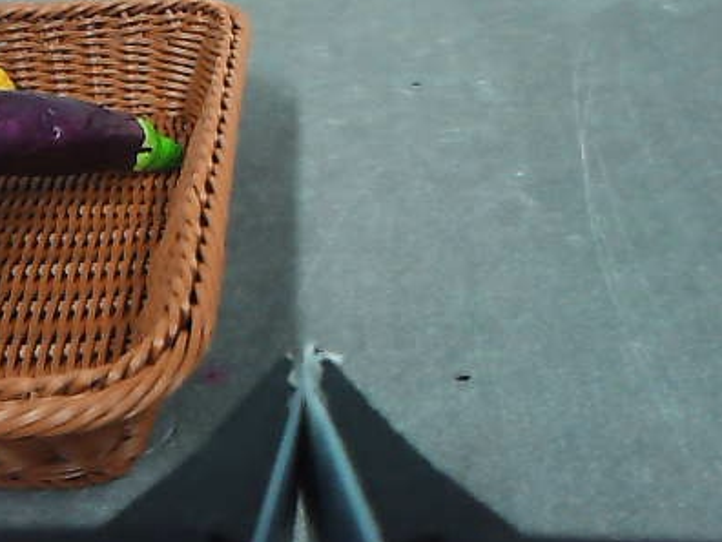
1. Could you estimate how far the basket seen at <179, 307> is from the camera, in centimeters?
~22.6cm
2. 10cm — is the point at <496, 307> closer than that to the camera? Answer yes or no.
no
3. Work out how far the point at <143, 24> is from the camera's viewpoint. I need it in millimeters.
~411mm
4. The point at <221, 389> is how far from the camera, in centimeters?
~28.8cm
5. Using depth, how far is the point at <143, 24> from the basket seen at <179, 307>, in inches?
~9.4in
